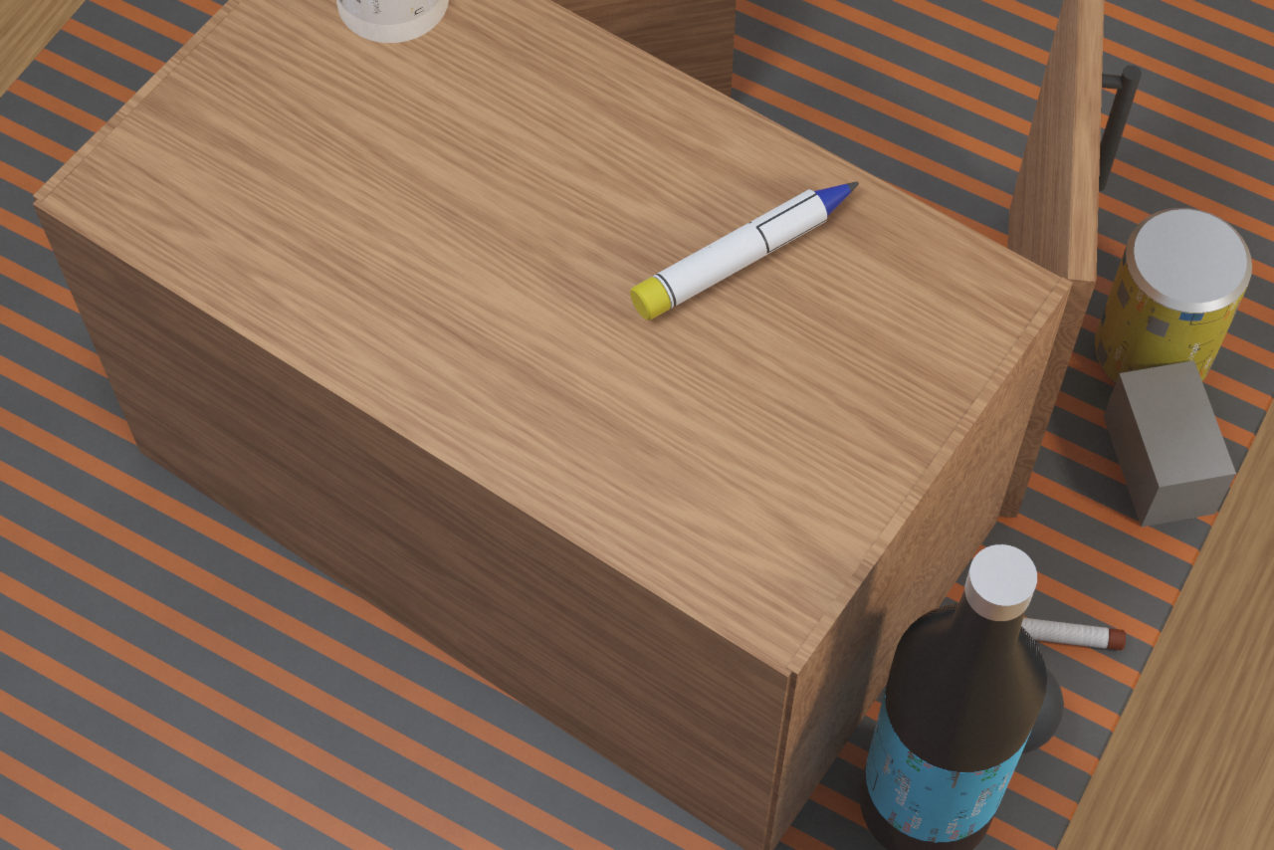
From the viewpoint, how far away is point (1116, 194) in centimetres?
142.7

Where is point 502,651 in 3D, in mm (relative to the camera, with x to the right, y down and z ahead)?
(-75, 126, 1201)

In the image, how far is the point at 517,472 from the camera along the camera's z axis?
1.025 metres

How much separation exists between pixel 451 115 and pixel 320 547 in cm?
28.1

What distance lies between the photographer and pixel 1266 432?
2.168 metres

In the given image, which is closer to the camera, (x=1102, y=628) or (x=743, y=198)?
(x=743, y=198)

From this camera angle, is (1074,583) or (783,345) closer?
(783,345)

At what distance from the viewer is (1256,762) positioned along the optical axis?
1999 mm

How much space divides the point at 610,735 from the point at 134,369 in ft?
1.102

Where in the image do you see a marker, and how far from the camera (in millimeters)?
[737,250], 1065 millimeters

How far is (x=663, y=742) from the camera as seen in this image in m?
1.152

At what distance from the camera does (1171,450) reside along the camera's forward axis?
50.14 inches

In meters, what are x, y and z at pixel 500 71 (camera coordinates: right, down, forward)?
(-0.072, -0.187, 1.141)

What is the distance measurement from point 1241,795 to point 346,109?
121.9cm

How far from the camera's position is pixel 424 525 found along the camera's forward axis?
43.93 inches

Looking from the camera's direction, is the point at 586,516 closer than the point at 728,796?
Yes

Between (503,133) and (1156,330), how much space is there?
1.385 ft

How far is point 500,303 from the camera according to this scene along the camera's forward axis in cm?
107.1
